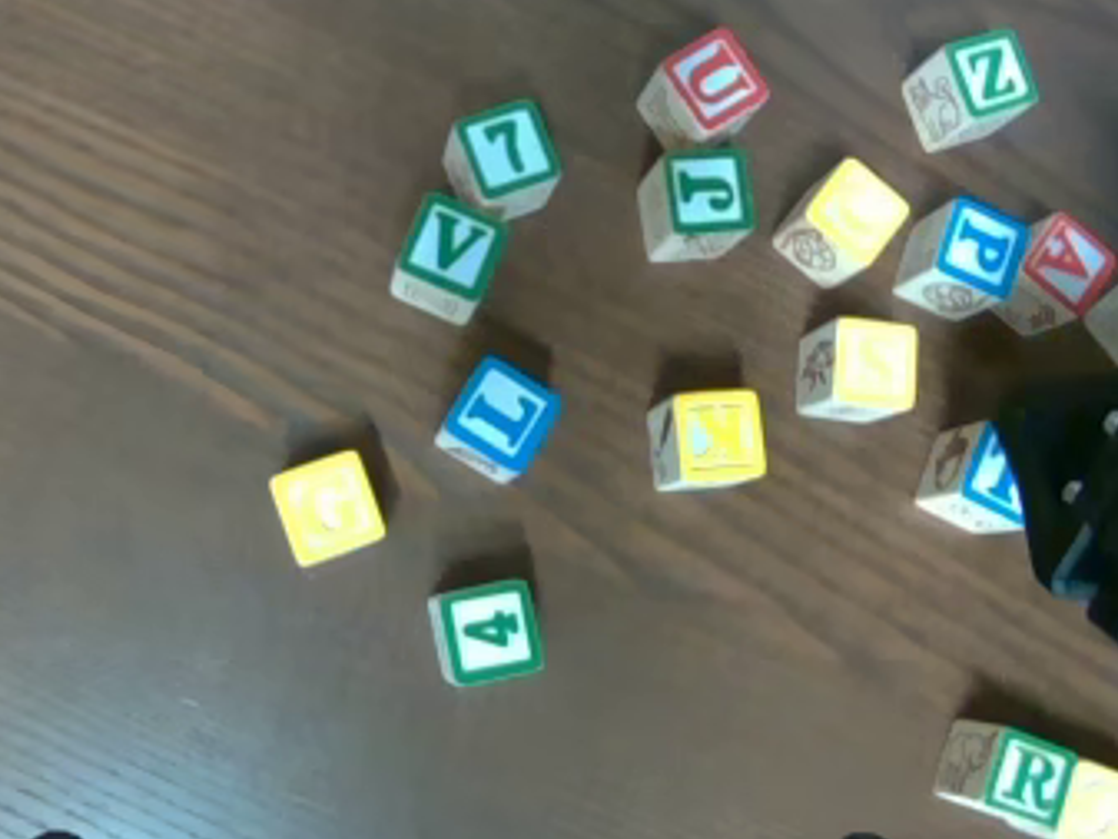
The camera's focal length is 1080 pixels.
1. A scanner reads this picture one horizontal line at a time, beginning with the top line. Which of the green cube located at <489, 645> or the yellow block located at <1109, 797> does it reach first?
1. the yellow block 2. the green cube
2.
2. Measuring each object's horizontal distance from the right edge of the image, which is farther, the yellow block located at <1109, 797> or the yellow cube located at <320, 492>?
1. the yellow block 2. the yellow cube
2.
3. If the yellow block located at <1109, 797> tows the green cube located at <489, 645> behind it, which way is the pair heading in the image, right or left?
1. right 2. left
1.
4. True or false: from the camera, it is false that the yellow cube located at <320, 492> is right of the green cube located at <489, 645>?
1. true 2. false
1.
